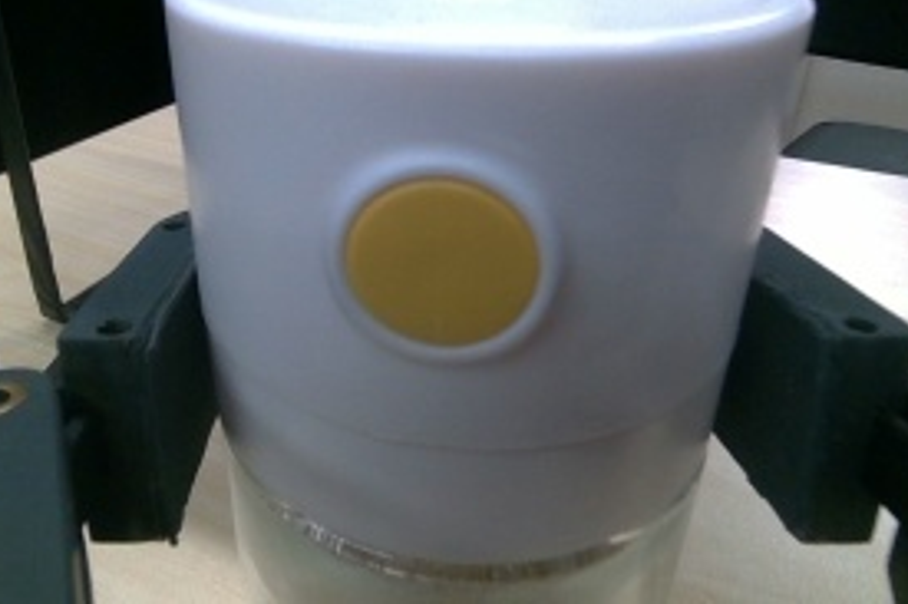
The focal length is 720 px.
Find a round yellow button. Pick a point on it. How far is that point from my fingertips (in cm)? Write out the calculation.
Where the fingertips would meet: at (441, 250), depth ≈ 11.2 cm
Round yellow button: at (440, 255), depth ≈ 5.8 cm
Forward = object depth − fingertip depth = 5.8 − 11.2 = -5.4 cm
Right of the fingertips ≈ -0.4 cm
Down from the fingertips ≈ -0.3 cm
Distance = √(forward² + right² + down²) = √((-5.4)² + (-0.4)² + (-0.3)²) = 5.4 cm
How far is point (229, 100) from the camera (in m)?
0.062
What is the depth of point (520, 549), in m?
0.072
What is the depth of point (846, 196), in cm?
48.0
